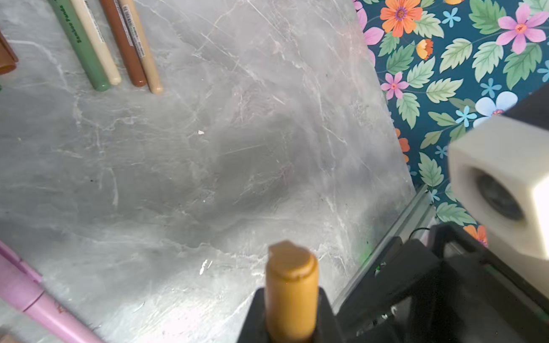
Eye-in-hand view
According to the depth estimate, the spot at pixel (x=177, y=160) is 25.7 centimetres from the camera.
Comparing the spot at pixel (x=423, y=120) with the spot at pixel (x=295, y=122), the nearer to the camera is the spot at pixel (x=295, y=122).
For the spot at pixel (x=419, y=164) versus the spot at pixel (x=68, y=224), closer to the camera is the spot at pixel (x=68, y=224).
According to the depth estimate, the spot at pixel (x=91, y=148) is 21.5 centimetres from the camera.
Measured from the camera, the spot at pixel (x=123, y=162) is 22.8 centimetres away.
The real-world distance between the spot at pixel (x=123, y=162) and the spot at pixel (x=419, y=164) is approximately 61.7 centimetres.
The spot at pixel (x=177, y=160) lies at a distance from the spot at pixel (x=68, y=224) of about 8.6 centimetres.
